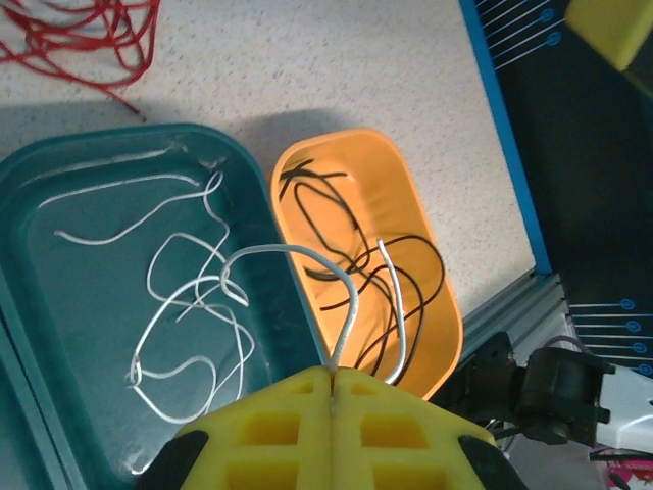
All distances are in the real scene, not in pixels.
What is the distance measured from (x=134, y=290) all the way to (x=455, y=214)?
15.84 inches

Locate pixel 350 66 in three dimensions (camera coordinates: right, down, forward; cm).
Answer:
(2.7, -20.2, 45.1)

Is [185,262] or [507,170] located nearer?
[185,262]

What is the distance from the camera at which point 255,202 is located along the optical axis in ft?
0.961

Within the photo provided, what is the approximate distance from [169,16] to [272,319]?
26.6cm

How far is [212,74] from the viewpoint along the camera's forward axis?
346 mm

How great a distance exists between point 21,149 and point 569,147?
68.9cm

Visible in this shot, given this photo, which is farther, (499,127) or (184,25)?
(499,127)

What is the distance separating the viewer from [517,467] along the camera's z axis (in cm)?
52.9

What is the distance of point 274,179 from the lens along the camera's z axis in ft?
0.936

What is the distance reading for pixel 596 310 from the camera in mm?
651

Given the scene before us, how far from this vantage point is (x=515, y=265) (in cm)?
60.1

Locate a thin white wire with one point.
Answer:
(355,304)

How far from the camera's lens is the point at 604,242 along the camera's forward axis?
61.7 centimetres

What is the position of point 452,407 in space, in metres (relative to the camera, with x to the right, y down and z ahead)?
(0.147, 0.190, 0.459)

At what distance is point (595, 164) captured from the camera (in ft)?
1.967

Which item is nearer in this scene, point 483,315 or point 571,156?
point 483,315

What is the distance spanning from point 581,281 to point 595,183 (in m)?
0.164
